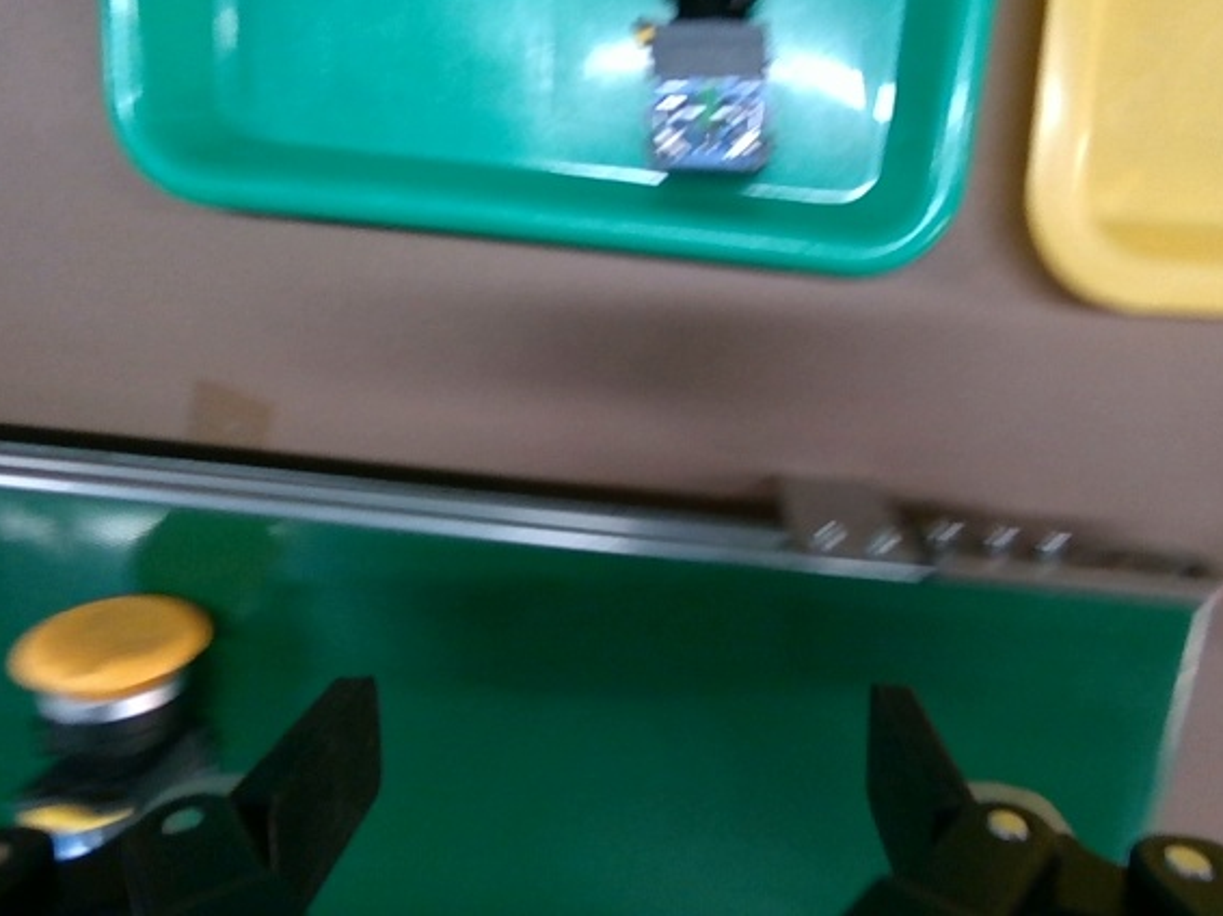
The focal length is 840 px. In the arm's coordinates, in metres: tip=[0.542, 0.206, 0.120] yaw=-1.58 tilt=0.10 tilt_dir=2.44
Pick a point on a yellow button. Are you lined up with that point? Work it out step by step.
Yellow button: at (111, 647)
Where the gripper would land: (656, 587)
Offset right in the picture ≈ -0.140 m
Offset up in the picture ≈ -0.012 m
Picture right, in the arm's axes = (cos(yaw), sin(yaw)) = (cos(-1.58), sin(-1.58)) = (-0.009, -1.000)
Picture up, in the arm's axes = (-sin(yaw), cos(yaw)) = (1.000, -0.009)
Move = offset right × picture right + offset up × picture up = -0.140 × (-0.009, -1.000) + (-0.012) × (1.000, -0.009) = (-0.011, 0.140) m
Target = tip + move = (0.542, 0.206) + (-0.011, 0.140) = (0.531, 0.346) m
Length of the move = √((-0.011)² + 0.140²) = 0.140 m
Lined up (within 0.02 m)? 0.140 ≥ 0.02, so no
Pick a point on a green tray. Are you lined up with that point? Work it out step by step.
Green tray: at (409, 52)
Where the gripper would land: (656, 587)
Offset right in the picture ≈ -0.081 m
Offset up in the picture ≈ 0.148 m
Picture right, in the arm's axes = (cos(yaw), sin(yaw)) = (cos(-1.58), sin(-1.58)) = (-0.009, -1.000)
Picture up, in the arm's axes = (-sin(yaw), cos(yaw)) = (1.000, -0.009)
Move = offset right × picture right + offset up × picture up = -0.081 × (-0.009, -1.000) + 0.148 × (1.000, -0.009) = (0.149, 0.080) m
Target = tip + move = (0.542, 0.206) + (0.149, 0.080) = (0.691, 0.286) m
Length of the move = √(0.149² + 0.080²) = 0.169 m
Lined up (within 0.02 m)? 0.169 ≥ 0.02, so no
